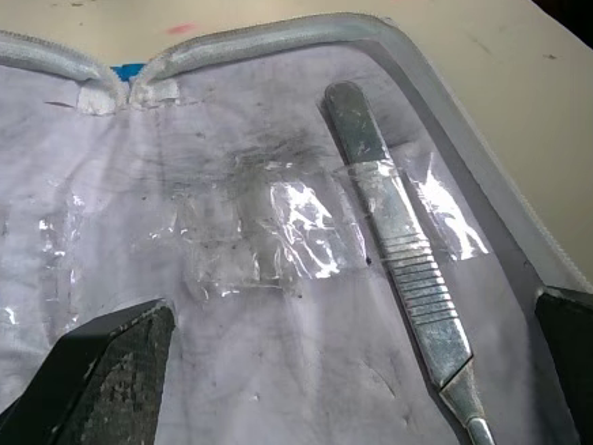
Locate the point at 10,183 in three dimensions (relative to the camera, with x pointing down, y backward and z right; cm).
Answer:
(-0.9, -12.2, -6.5)

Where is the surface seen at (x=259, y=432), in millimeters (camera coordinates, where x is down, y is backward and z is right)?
(35, -88, -6)

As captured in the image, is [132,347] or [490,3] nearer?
[132,347]

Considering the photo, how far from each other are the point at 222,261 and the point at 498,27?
5.24 inches

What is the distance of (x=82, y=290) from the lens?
0.106m

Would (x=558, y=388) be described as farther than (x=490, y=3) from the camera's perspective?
No

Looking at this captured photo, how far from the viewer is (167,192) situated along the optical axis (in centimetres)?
12.5

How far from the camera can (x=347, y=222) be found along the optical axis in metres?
0.117

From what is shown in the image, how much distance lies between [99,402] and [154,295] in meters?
0.040

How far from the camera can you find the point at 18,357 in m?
0.095

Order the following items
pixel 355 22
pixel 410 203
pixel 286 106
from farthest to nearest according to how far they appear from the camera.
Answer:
1. pixel 355 22
2. pixel 286 106
3. pixel 410 203

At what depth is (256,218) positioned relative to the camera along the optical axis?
0.380ft

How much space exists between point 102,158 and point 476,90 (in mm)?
103

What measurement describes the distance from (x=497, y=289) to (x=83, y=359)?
75 mm

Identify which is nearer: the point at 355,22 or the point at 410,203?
the point at 410,203

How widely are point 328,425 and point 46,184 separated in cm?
8.3

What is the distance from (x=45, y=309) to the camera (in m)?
0.102

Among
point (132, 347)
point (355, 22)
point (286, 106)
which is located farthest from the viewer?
point (355, 22)

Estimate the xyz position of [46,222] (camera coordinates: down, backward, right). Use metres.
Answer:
(0.000, -0.115, -0.053)

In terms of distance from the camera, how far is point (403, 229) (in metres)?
0.115

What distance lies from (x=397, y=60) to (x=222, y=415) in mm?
112

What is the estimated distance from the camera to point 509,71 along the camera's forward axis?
0.162m

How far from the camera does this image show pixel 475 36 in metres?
0.178
